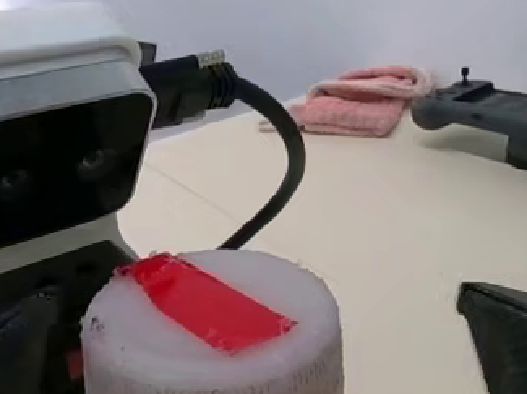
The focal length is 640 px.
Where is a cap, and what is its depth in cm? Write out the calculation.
Pixel: (211, 346)
Edges: (87, 391), (343, 379)
Apparent span = √((343 − 87)² + (391 − 379)²) = 256 px
Physical span ≈ 4.1 cm
Depth = focal length × physical span / apparent span = 640 × 4.1 / 256 = 10.2 cm
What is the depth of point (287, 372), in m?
0.09
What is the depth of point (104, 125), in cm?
13.9
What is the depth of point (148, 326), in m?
0.10
